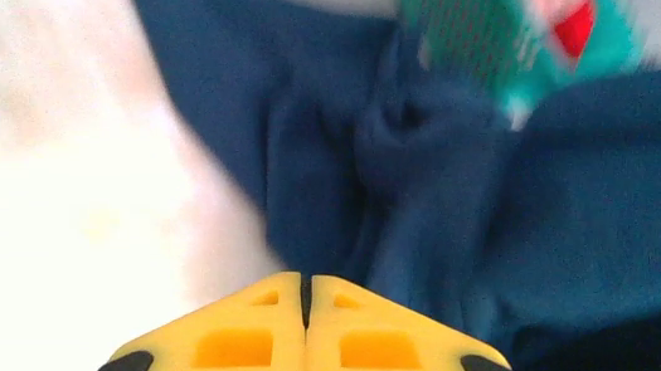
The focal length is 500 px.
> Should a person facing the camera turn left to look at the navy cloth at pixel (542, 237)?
yes
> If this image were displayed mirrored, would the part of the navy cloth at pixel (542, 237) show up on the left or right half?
left
